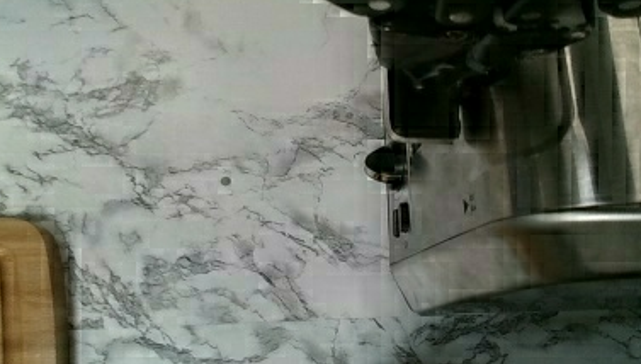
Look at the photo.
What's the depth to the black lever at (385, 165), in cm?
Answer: 28.4 centimeters
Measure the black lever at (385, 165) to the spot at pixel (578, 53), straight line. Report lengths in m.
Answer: 0.131 meters
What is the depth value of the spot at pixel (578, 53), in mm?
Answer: 167 millimeters
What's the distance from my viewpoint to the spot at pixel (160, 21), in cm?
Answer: 35.8 centimeters
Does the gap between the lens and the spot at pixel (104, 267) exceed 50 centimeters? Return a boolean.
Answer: False
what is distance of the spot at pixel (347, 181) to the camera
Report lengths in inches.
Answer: 13.5 inches
